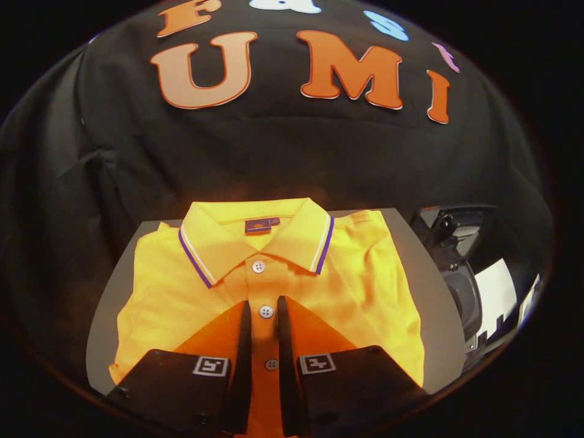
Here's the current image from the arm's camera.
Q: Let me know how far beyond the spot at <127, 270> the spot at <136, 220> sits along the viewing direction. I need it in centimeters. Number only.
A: 54.0
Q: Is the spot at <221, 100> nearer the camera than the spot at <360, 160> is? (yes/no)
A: Yes.
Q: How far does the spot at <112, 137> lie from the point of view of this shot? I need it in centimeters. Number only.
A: 43.9
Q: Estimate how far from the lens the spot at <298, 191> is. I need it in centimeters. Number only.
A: 73.9
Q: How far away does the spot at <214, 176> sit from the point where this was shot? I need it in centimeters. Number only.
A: 65.7
